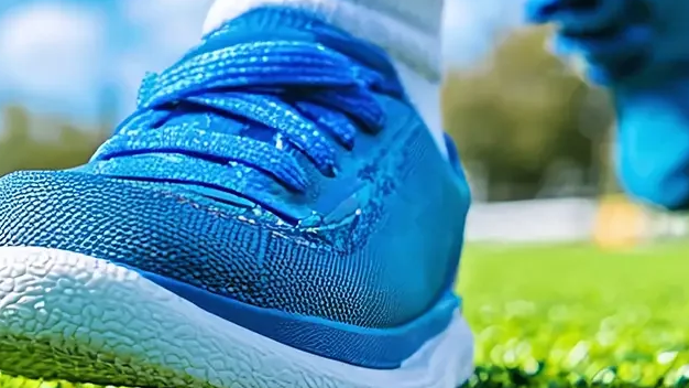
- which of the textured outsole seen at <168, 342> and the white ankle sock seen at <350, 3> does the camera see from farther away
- the white ankle sock
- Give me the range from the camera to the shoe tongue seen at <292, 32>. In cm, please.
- 53.2 cm
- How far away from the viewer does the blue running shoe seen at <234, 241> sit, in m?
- 0.472 m
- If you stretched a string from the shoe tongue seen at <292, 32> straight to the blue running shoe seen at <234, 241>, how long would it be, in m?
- 0.090 m
